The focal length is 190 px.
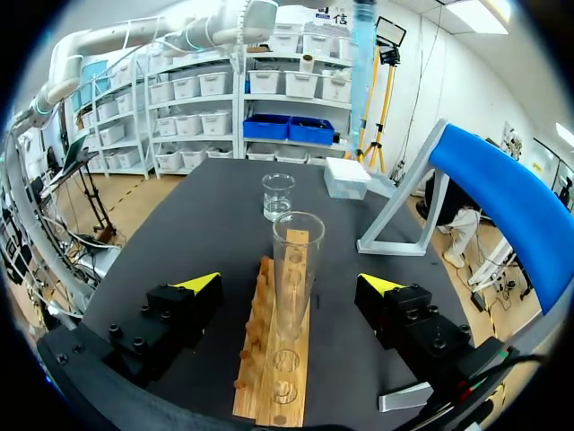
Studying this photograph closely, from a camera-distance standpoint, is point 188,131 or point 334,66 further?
point 188,131

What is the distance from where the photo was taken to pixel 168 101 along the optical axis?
1481 mm

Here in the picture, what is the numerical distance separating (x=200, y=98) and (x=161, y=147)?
102.7 cm

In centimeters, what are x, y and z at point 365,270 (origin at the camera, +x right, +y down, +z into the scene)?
(13.1, 10.7, 30.2)

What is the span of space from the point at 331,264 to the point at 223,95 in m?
1.79

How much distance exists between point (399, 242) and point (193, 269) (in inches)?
16.23

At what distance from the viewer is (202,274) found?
27.0 cm

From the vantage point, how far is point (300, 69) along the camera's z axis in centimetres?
124.3

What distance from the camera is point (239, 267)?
292 mm

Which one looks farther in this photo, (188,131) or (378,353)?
(188,131)

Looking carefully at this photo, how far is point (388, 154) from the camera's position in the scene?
2.20 meters

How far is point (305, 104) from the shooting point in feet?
6.48

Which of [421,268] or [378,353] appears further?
[421,268]

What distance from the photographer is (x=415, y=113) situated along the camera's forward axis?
182.7 cm

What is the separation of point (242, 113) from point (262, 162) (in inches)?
48.53

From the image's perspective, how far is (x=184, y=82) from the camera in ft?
4.52

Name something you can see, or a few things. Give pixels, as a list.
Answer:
- wooden rack (280, 378)

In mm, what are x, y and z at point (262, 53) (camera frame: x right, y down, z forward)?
(-248, -1359, 1219)
